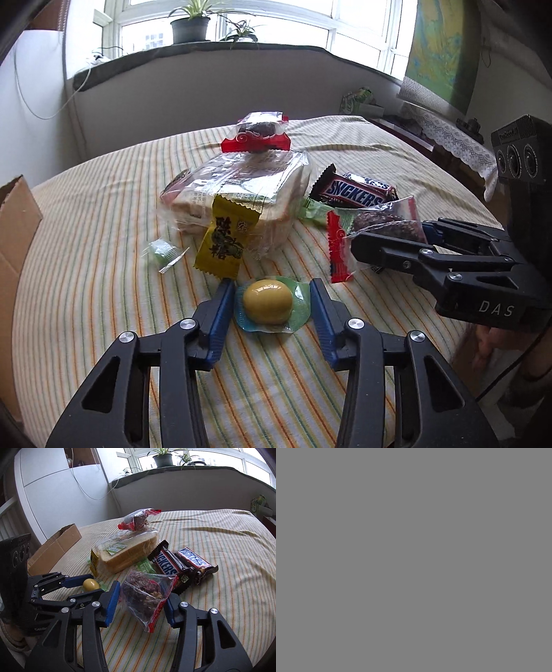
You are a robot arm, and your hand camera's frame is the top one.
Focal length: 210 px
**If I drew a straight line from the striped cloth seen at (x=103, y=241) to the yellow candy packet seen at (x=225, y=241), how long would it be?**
Around 116 millimetres.

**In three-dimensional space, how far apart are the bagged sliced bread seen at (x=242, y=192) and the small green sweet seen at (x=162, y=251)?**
Estimated: 63 millimetres.

